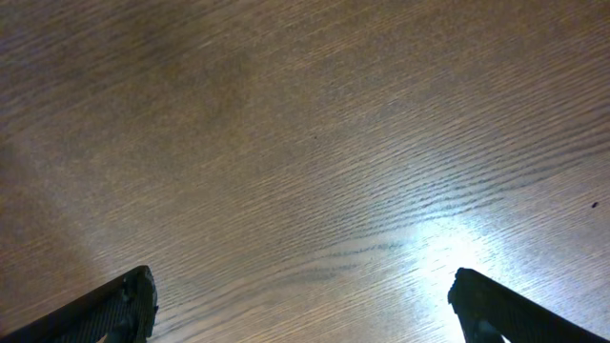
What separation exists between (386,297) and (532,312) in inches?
6.55

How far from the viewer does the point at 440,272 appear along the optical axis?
0.219m

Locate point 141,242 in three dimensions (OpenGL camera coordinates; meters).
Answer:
(-0.104, -0.047, -0.200)

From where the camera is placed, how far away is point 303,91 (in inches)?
7.39

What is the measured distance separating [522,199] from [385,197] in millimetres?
98

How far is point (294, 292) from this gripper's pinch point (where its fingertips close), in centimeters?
12.9

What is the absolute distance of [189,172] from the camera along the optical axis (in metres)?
0.193

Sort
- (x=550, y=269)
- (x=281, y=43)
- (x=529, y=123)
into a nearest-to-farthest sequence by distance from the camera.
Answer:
(x=281, y=43), (x=529, y=123), (x=550, y=269)

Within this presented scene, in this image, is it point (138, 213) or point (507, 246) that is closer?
point (138, 213)

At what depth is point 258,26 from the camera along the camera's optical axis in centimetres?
17.9

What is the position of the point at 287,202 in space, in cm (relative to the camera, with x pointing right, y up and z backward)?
(-1.0, -2.1, -20.1)

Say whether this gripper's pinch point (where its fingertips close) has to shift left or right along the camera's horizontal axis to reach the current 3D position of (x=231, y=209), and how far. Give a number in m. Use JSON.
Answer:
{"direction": "left", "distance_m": 0.046}

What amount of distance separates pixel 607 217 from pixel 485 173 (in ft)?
0.333

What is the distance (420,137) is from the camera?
0.198 metres

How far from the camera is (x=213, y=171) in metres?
0.194

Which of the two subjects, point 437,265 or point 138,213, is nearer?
point 138,213

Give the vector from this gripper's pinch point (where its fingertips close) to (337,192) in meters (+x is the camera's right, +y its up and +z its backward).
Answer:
(0.023, 0.020, -0.107)

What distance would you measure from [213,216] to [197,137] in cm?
5.1

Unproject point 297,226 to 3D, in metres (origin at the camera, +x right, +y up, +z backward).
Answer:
(-0.003, -0.037, -0.205)

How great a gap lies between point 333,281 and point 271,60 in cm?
15.1

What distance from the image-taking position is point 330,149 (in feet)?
0.642

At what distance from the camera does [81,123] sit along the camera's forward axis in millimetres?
183

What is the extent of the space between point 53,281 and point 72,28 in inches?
6.29

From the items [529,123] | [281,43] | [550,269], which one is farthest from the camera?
[550,269]

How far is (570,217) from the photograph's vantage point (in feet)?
0.714

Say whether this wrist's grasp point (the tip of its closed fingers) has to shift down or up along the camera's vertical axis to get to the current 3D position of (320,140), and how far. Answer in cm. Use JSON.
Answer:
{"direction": "up", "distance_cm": 5.4}
